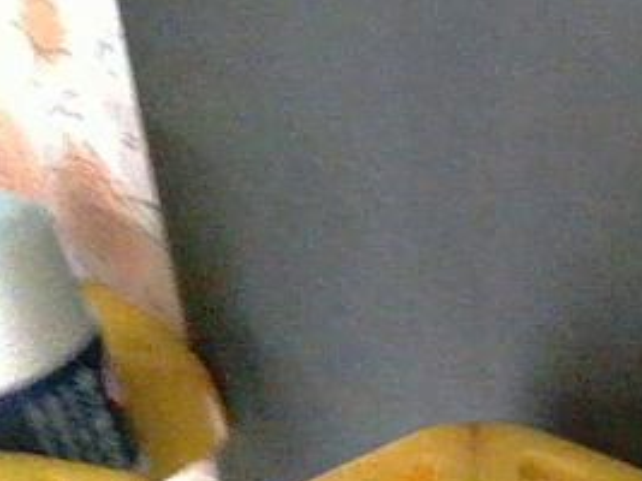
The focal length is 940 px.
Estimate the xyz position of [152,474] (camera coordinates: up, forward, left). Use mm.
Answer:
(-35, 155, 25)

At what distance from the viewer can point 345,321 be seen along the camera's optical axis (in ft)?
0.415

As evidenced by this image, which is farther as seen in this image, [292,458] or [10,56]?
[10,56]

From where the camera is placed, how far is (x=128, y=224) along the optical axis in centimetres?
17.2

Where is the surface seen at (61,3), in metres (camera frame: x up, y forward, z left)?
(0.041, 0.165, 0.044)

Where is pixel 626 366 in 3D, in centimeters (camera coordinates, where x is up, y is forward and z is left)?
(-1.2, 8.9, -2.9)

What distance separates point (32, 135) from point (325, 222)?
0.307 ft

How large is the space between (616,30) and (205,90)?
0.237 ft

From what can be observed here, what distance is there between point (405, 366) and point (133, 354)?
57 mm

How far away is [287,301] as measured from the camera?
136mm

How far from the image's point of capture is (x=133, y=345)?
0.528ft

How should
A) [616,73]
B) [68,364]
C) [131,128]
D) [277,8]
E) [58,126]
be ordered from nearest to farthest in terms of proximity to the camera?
1. [616,73]
2. [277,8]
3. [68,364]
4. [131,128]
5. [58,126]

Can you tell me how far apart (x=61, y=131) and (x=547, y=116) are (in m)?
0.119

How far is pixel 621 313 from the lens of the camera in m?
0.087

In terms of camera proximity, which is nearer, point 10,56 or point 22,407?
point 22,407

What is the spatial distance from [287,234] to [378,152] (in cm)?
2.5

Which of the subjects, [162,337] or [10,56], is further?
[10,56]

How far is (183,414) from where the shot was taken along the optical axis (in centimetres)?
15.9

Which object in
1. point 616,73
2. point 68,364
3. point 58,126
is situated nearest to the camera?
point 616,73

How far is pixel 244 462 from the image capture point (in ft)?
0.543

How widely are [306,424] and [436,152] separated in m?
0.057

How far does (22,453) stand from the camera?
13.6 cm

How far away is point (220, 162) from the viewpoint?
0.456 ft
